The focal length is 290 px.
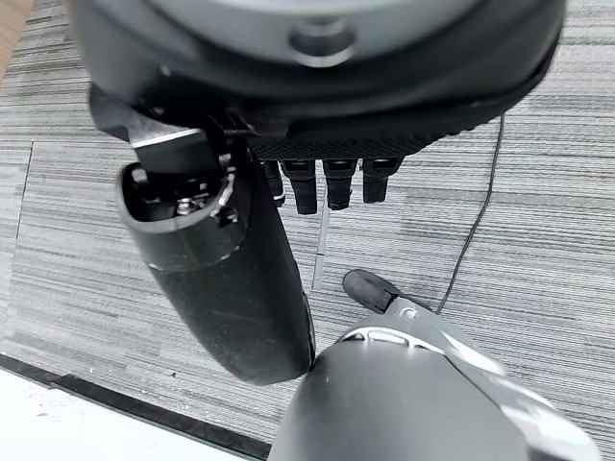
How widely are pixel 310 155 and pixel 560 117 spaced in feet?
2.094

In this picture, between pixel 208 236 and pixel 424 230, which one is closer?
pixel 208 236

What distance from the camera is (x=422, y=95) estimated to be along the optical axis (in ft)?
0.180

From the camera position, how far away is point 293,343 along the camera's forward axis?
92mm

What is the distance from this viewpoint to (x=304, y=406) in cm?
11.3

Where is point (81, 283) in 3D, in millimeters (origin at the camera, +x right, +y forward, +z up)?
(-574, 743, -112)

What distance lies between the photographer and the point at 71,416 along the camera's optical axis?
1.952 feet

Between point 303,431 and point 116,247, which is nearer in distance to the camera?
point 303,431

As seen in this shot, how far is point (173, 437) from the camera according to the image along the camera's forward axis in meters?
0.579

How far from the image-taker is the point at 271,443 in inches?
22.81

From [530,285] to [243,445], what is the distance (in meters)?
0.611

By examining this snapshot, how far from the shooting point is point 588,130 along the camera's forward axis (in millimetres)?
490

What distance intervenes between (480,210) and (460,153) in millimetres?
112

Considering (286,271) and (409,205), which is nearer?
(286,271)

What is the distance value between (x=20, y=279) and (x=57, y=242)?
17.2 cm

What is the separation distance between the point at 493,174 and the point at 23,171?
118.3 centimetres

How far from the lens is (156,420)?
2.018ft

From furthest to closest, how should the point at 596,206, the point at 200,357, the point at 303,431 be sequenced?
1. the point at 200,357
2. the point at 596,206
3. the point at 303,431

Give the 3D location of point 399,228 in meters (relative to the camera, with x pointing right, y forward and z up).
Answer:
(0.177, 0.556, 0.023)

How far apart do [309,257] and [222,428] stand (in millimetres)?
398

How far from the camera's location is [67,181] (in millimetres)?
775

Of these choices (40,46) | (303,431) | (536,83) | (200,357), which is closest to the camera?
(536,83)

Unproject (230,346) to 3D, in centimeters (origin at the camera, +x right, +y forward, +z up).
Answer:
(-2.2, 8.4, -3.1)
